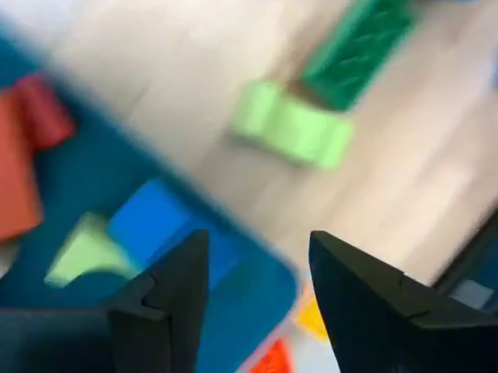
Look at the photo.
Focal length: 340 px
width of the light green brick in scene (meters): 0.032
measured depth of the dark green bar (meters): 0.187
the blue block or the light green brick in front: blue block
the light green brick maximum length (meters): 0.065
